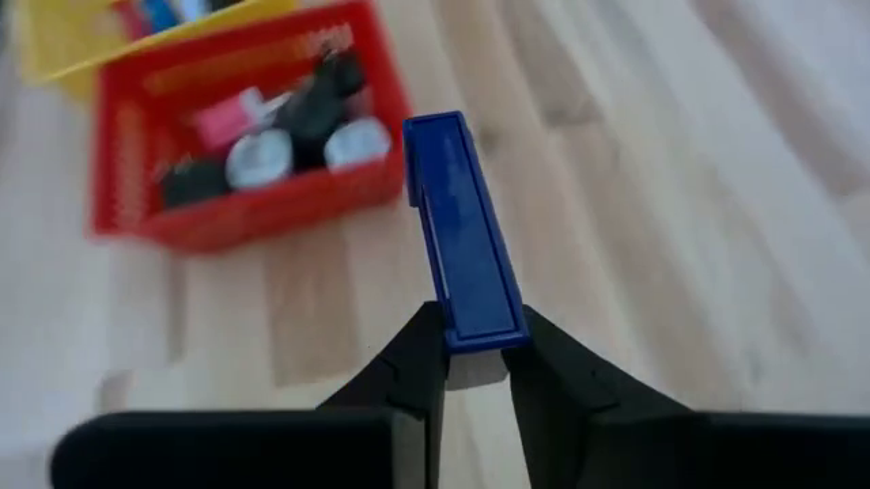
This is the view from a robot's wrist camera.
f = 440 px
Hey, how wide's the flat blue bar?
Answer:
1.5 centimeters
